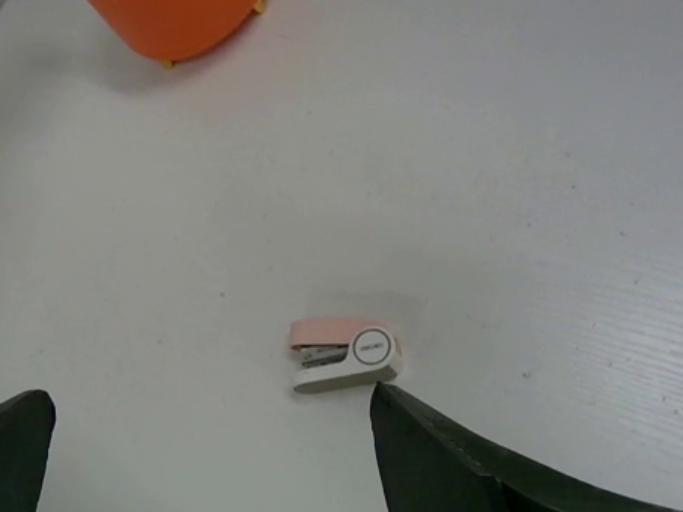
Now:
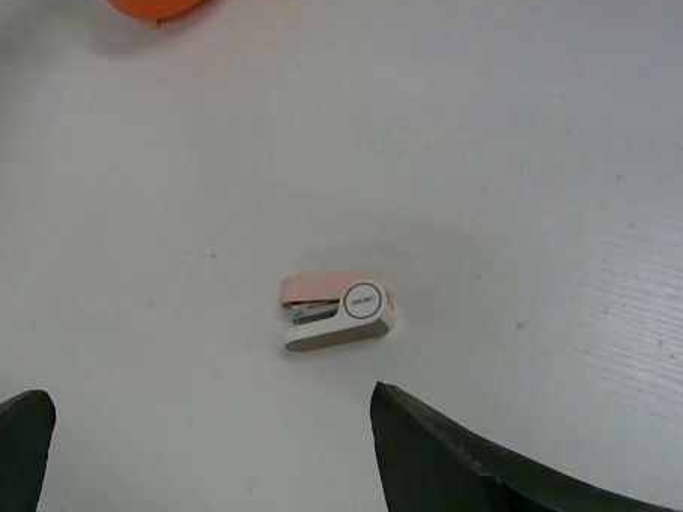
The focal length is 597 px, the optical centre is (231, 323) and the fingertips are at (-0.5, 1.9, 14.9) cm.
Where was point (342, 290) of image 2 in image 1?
[351, 336]
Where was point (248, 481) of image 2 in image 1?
out of view
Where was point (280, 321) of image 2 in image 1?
[289, 362]
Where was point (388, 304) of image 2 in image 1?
[397, 351]
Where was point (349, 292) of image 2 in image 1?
[359, 338]
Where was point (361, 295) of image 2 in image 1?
[371, 342]
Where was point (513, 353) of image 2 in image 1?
[519, 402]
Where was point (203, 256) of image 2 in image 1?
[213, 295]
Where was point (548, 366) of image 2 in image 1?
[553, 417]
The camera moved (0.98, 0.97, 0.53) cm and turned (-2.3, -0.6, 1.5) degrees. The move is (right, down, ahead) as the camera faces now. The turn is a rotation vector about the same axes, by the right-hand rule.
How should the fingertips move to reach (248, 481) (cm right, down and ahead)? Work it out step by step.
Same point in image 1: out of view, so can't triangulate
Depth by eye ~ 35.1 cm
Right of the camera = (x - centre x) * depth / focal length = (248 - 231) * 35.1 / 597 = 1.0 cm
Down from the camera = (y - centre y) * depth / focal length = (481 - 323) * 35.1 / 597 = 9.3 cm
Offset = (right, down, depth) - fingertips = (1.0, 9.3, 35.1) - (-0.5, 1.9, 14.9) = (1.5, 7.4, 20.2) cm
Between the fingers? no
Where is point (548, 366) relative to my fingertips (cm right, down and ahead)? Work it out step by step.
Same point in image 1: (553, 417)
Lens distortion: small
Corrected for the turn = (553, 417) rotated by (2.3, 0.6, -1.5) degrees = (561, 385)
Shift in y = 385 - 366 = 19 px
Pixels from centre = 385 - 323 = 62 px
Depth = (focal length * move down - pixels from centre * move ahead) / shift = (597 * 0.97 - 62 * 0.53) / 19 = (579.09 - 32.86) / 19 = 546.23 / 19 = 28.7 cm
Right of the camera ~ 15.4 cm
Down from the camera ~ 2.1 cm
Offset = (right, down, depth) - fingertips = (15.4, 2.1, 28.7) - (-0.5, 1.9, 14.9) = (15.9, 0.2, 13.8) cm
Between the fingers? no
